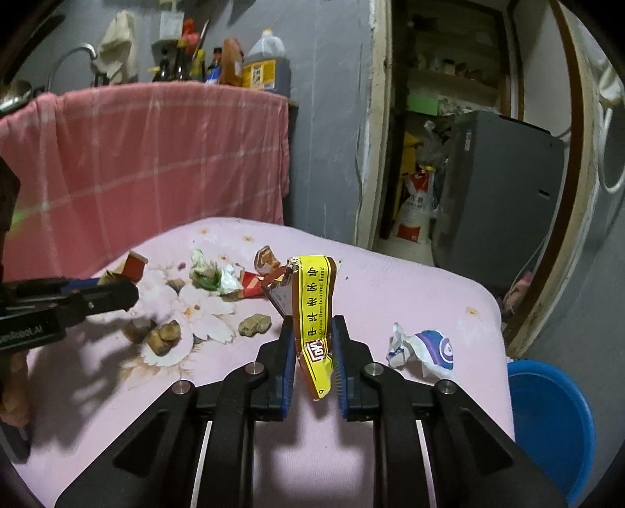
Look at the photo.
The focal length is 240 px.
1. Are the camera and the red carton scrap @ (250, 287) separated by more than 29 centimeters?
no
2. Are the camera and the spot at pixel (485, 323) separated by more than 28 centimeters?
no
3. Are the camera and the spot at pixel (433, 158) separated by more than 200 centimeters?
no
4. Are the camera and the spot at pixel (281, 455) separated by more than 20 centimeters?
no
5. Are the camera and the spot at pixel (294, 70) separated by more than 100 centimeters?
no
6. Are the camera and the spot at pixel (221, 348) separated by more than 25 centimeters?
no
